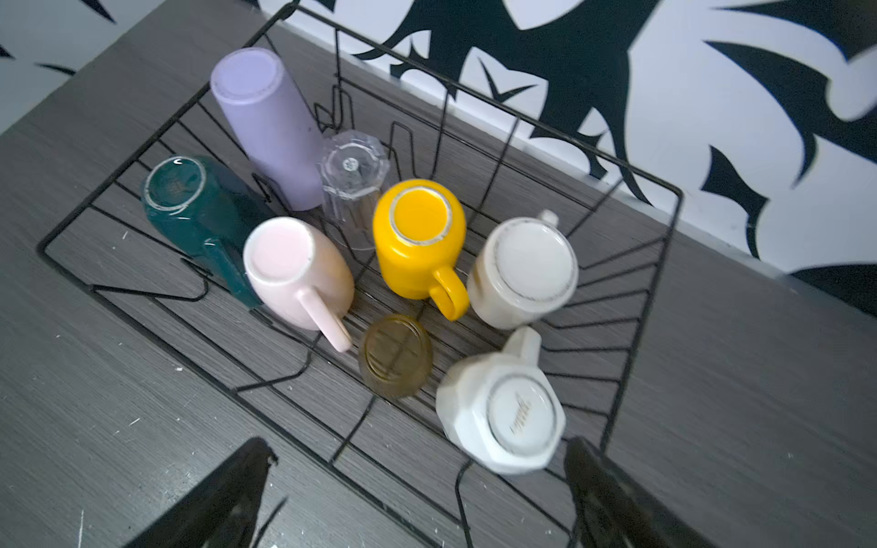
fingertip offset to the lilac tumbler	left: 0.123 meters; up: 0.076 meters; forward: 0.229 meters
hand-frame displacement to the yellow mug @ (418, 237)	right: 0.002 meters; up: 0.004 meters; forward: 0.169 meters
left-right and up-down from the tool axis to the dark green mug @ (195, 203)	left: 0.166 meters; up: 0.029 meters
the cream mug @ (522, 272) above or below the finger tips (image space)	above
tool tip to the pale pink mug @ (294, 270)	0.169 meters
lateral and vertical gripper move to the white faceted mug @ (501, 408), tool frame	right: 0.055 meters; down: 0.073 meters
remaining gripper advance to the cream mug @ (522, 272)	0.168 meters
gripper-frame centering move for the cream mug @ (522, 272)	right: 0.090 meters; down: 0.026 meters
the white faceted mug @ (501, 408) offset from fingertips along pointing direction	0.079 meters
